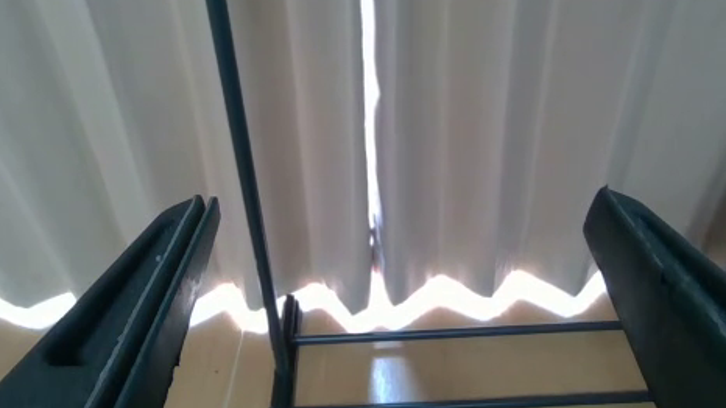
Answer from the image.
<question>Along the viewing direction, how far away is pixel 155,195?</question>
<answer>91.9cm</answer>
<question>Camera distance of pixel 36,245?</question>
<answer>100.1cm</answer>
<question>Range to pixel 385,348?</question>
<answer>100.4cm</answer>
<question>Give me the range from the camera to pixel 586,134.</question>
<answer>86.5cm</answer>
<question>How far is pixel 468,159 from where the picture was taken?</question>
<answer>89.8cm</answer>
